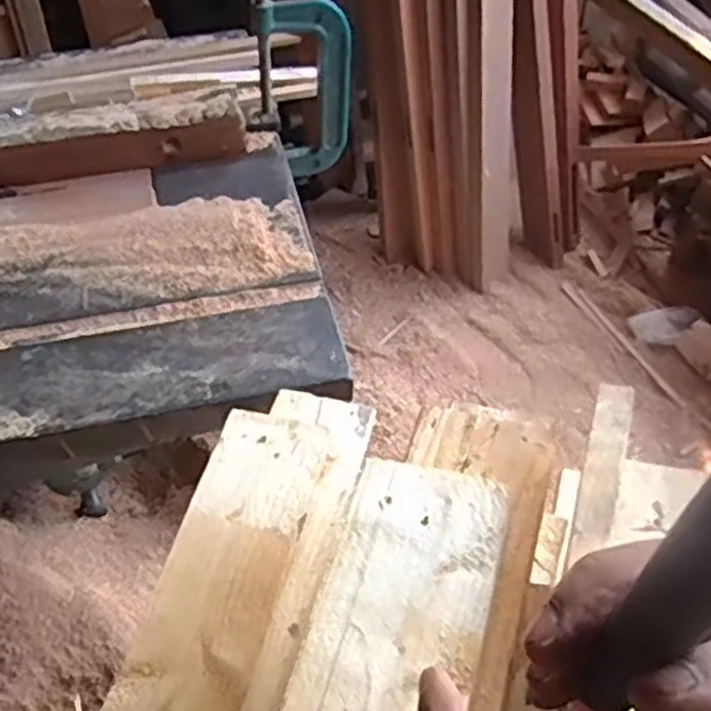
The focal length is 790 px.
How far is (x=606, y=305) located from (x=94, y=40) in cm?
143.8

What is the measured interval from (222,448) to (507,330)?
132.2 cm

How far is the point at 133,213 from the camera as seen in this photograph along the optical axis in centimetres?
92.1

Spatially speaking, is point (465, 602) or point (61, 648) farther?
point (61, 648)

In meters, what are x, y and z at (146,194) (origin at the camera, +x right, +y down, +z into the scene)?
(-0.251, -0.192, 0.942)

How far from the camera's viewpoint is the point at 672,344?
1.78 metres

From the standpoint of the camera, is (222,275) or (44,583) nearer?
(222,275)

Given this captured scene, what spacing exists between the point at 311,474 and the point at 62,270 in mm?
479

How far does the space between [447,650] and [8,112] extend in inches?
36.42

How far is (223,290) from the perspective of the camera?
83.9cm

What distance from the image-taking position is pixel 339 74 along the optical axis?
1.03m

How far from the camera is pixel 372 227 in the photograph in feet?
6.65

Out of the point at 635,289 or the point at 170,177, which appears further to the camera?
the point at 635,289

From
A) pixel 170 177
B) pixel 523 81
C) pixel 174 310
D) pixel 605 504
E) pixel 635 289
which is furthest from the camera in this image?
pixel 635 289

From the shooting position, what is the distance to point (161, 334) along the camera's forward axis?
2.593ft

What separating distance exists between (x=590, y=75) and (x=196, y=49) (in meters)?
1.46

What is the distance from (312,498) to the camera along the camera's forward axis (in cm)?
52.1

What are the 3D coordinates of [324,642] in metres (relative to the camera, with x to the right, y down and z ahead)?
(-0.014, 0.123, 0.334)

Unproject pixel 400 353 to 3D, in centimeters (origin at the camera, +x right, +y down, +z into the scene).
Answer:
(9.5, -0.3, 170.3)

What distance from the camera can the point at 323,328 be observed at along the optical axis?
2.600 feet

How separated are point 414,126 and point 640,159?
670 millimetres

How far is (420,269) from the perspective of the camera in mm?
1913

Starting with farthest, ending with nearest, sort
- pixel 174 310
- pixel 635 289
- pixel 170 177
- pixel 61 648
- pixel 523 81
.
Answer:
pixel 635 289 > pixel 523 81 > pixel 61 648 > pixel 170 177 > pixel 174 310
